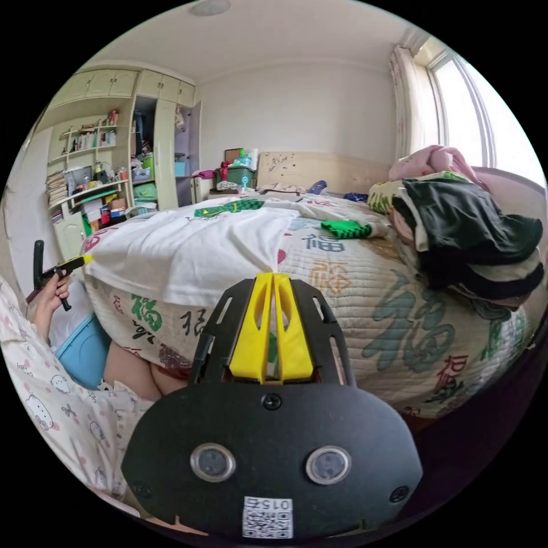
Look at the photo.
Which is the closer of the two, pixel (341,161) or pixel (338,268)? Looking at pixel (341,161) and pixel (338,268), the camera sits closer to pixel (338,268).
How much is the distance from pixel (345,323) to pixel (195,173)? The estimated distance from pixel (195,173) to pixel (345,323) is 3690 millimeters.
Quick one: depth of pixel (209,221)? The camera is separated from pixel (209,221) by 473 millimeters.
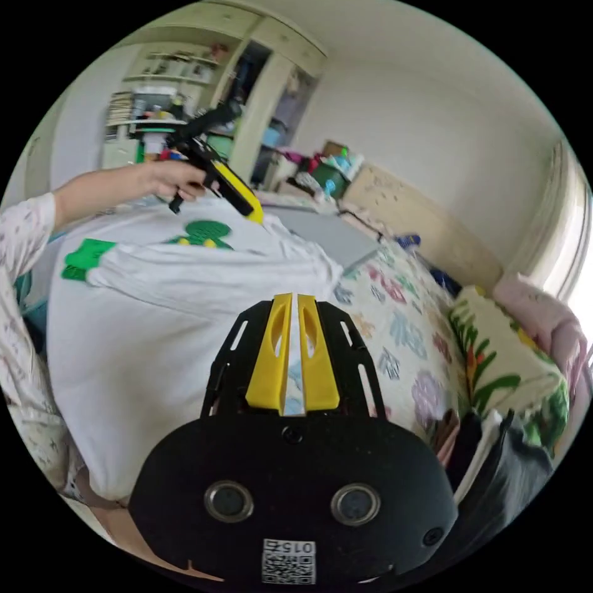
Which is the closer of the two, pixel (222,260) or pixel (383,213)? Looking at pixel (222,260) and pixel (383,213), the camera sits closer to pixel (222,260).
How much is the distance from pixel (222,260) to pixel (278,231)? The estimated distance from pixel (278,231) to pixel (222,260) is 350 millimeters.
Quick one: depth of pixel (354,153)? The camera is separated from pixel (354,153) by 2175 millimeters.
